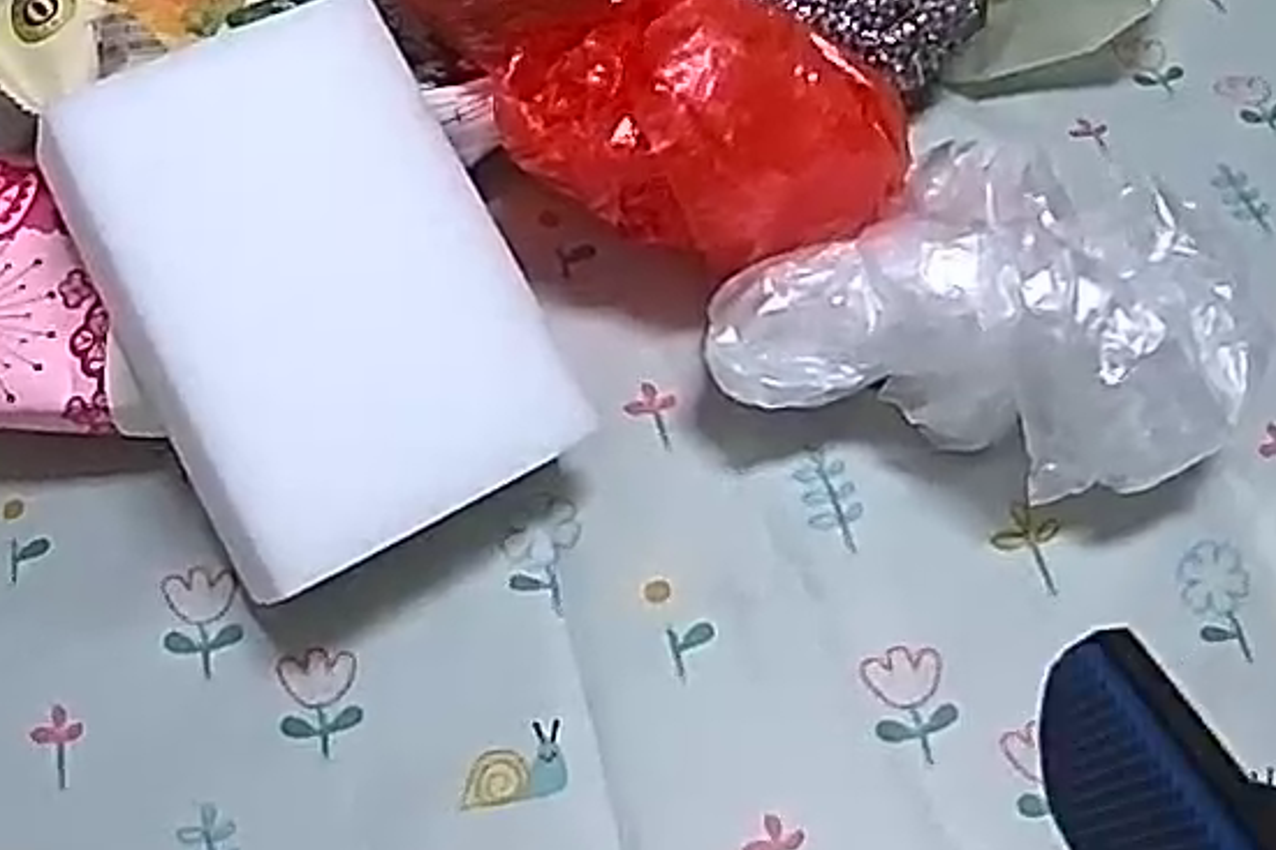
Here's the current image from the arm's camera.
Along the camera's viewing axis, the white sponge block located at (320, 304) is 25.5 centimeters out.
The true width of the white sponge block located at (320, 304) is 7.0 centimeters.
